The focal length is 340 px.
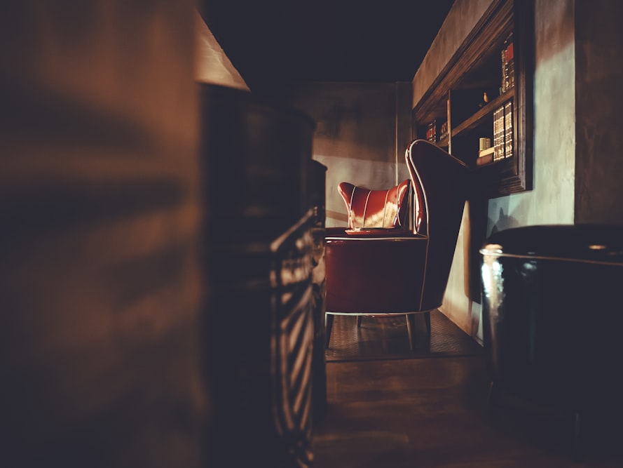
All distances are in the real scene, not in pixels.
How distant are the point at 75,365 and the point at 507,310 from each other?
3.64ft

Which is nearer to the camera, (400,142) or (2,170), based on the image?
(2,170)

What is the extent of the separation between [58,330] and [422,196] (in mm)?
1636

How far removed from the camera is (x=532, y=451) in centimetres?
102

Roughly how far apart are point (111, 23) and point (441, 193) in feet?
5.15

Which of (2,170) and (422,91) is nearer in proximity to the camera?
(2,170)

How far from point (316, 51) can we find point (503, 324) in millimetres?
3510

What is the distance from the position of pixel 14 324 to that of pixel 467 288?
2388 millimetres

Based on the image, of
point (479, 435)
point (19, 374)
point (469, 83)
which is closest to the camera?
point (19, 374)

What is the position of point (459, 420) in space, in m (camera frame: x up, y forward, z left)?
(-0.66, 1.19, -0.52)

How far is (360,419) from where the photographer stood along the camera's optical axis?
121cm

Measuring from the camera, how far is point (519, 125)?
1.60 meters

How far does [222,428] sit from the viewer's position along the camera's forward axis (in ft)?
1.81

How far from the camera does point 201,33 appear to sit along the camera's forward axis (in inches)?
131

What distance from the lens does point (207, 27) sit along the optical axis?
3.23 metres

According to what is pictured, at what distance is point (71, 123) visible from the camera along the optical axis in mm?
570

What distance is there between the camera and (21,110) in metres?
0.52

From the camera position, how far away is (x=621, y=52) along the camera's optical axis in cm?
124

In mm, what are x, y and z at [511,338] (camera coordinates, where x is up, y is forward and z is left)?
(-325, 1050, -625)

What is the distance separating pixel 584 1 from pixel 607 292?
3.65 feet

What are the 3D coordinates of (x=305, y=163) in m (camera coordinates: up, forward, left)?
(0.14, 0.66, 0.01)

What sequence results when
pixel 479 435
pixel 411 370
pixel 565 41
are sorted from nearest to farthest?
pixel 479 435, pixel 565 41, pixel 411 370

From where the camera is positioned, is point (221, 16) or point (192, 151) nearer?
point (192, 151)
